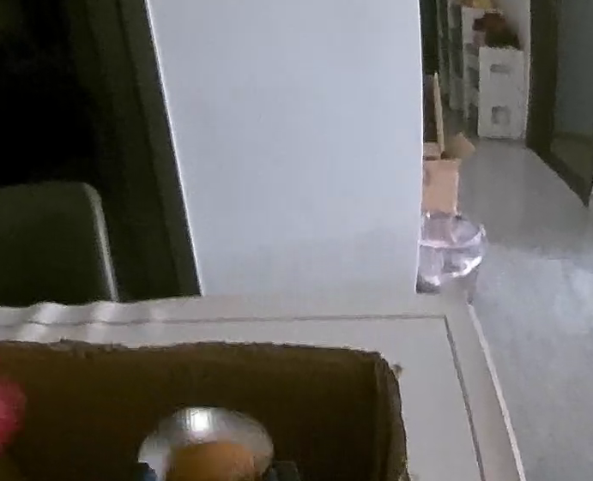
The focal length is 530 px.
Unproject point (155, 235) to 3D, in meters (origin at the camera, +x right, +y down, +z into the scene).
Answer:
(-0.400, -0.019, 1.485)

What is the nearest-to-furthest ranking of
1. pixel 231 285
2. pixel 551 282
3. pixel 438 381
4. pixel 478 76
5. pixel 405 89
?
pixel 438 381 < pixel 405 89 < pixel 231 285 < pixel 551 282 < pixel 478 76

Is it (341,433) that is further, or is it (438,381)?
(438,381)

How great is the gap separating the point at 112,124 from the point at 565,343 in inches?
59.18

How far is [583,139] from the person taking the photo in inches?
99.47

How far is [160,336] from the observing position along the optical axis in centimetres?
48.0

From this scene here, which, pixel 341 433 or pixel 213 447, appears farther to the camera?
pixel 341 433

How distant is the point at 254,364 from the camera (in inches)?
8.82

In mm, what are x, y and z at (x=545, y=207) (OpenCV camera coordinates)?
(1196, -196, 2351)

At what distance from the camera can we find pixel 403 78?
45.92 inches

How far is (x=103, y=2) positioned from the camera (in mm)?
1193

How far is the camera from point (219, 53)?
3.740 feet

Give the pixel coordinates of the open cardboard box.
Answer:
(384,431)

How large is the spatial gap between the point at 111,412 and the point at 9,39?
1419 mm

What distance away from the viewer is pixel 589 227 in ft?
7.135

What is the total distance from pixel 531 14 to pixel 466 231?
1.994 meters

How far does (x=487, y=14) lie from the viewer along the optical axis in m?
3.136

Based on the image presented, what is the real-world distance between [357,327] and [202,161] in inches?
34.67
